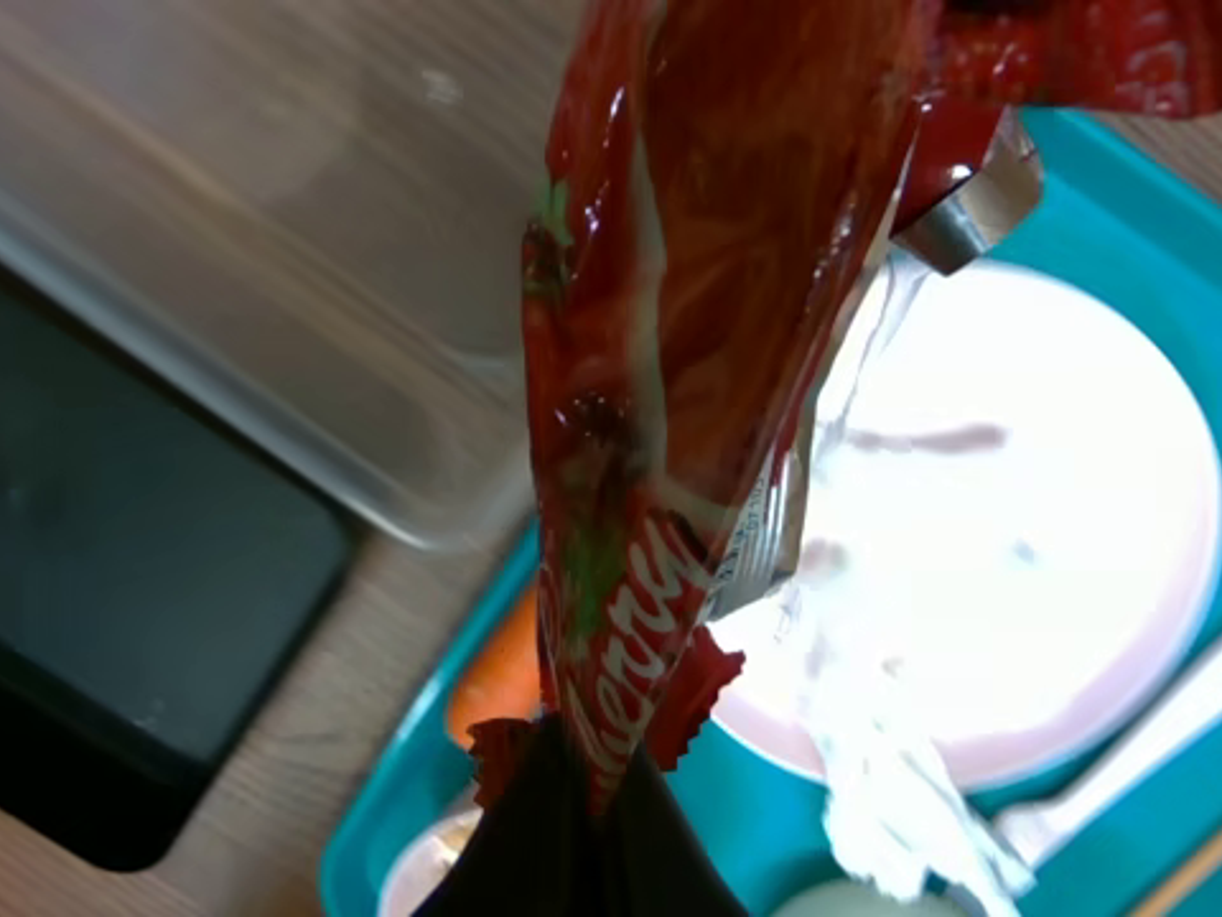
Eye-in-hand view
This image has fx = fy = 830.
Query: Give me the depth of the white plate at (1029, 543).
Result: 27.9 cm.
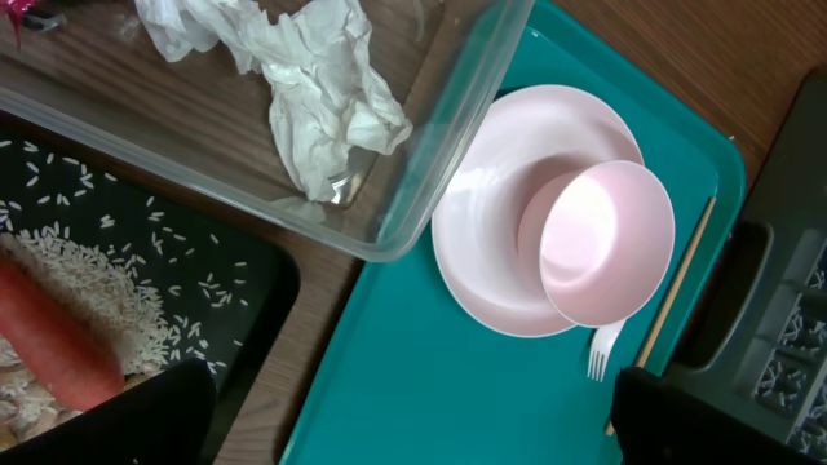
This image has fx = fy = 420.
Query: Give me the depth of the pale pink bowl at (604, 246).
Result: 34.6 cm.
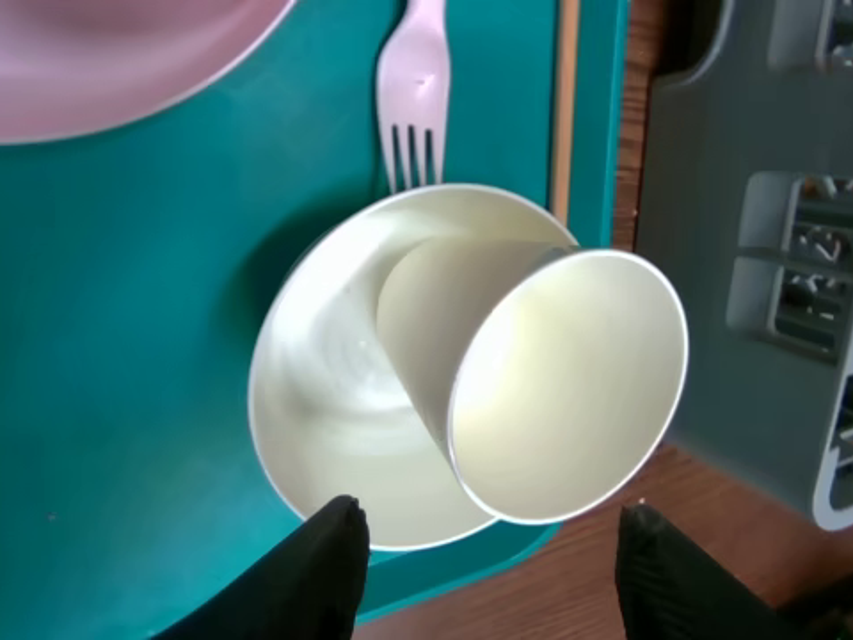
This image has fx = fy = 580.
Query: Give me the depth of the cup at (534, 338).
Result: 20.5 cm.
